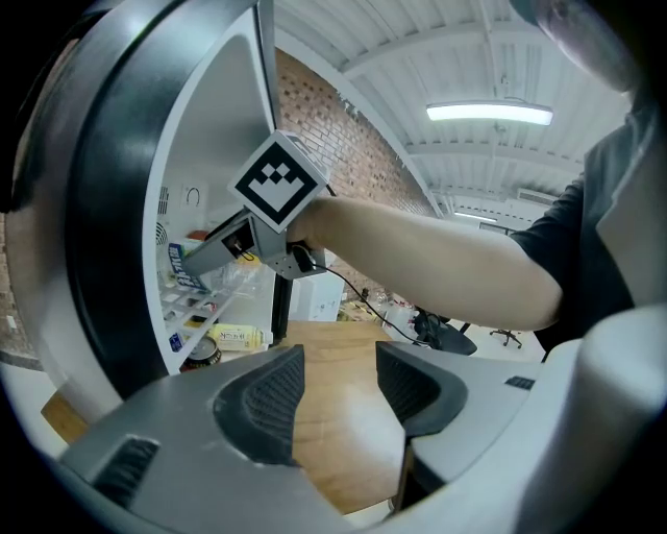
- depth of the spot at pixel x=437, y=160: 88 in
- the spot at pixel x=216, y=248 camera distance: 6 in
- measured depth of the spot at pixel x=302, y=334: 22 in
